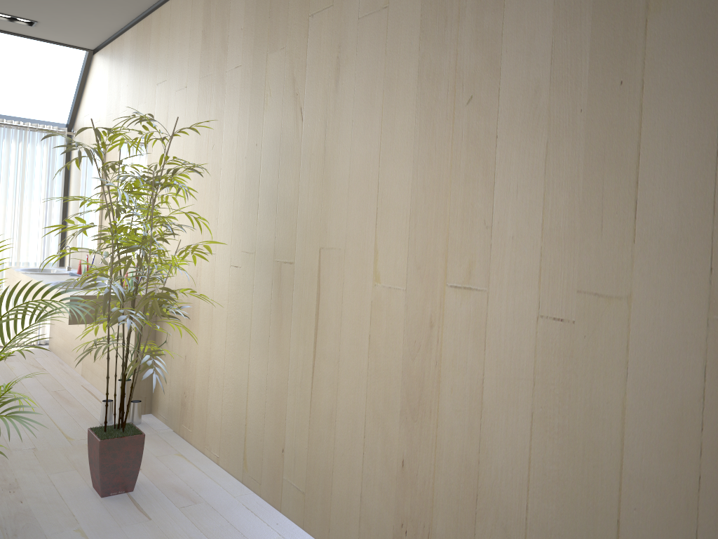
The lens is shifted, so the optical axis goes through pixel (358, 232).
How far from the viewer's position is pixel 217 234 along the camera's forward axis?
3372 millimetres

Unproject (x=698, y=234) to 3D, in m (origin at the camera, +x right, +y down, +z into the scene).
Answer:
(0.76, 0.01, 1.39)

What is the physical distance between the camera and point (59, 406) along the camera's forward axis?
4065mm

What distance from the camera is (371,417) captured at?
2260 millimetres

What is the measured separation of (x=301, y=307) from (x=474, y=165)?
3.58 ft

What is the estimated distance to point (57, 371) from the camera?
4999 mm

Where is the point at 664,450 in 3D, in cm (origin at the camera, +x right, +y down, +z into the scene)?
(70, 50, 143)

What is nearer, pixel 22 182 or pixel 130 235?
pixel 130 235

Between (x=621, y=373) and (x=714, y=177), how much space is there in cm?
51

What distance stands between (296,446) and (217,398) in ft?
2.60

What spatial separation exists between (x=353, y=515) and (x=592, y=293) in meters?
1.31

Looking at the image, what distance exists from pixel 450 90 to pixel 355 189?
1.89 feet

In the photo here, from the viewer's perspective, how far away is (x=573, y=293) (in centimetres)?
163

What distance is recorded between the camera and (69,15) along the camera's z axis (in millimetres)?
4666

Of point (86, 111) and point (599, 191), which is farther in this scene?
point (86, 111)

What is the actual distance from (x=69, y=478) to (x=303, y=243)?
1.61 metres

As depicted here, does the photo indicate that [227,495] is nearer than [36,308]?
No

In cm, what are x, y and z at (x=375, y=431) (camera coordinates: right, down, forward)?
(6, 72, 224)

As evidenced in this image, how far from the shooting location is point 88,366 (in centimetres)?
475

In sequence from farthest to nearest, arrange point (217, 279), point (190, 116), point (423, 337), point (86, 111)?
1. point (86, 111)
2. point (190, 116)
3. point (217, 279)
4. point (423, 337)

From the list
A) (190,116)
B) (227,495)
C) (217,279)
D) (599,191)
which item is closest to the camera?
(599,191)

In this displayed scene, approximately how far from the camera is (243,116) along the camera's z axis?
3191mm

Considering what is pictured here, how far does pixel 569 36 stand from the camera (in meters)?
1.68
